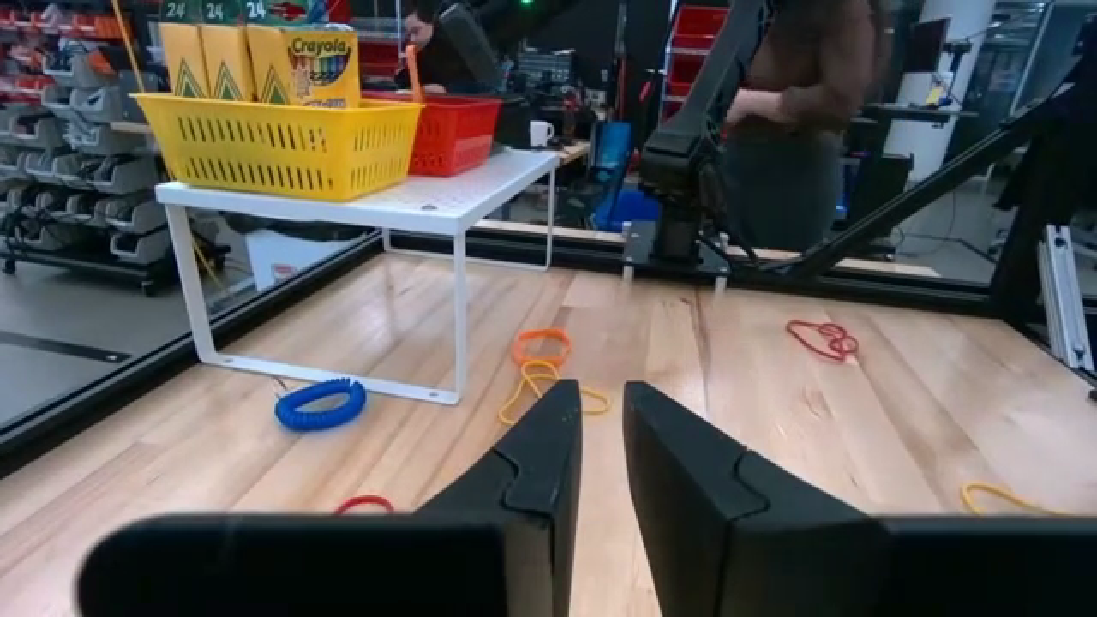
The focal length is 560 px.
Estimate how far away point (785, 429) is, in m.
0.387
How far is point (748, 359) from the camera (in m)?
0.485
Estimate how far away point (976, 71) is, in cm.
364.4
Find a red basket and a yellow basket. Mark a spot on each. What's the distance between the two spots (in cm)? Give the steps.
Red basket: at (458, 119), depth ≈ 43.0 cm
Yellow basket: at (317, 153), depth ≈ 33.0 cm
Difference across the image ≈ 8.7 cm
Depth difference = 43.0 − 33.0 = 10.0 cm
Total distance = √(difference across the image² + depth difference²) = √(8.7² + 10.0²) = 13.3 cm
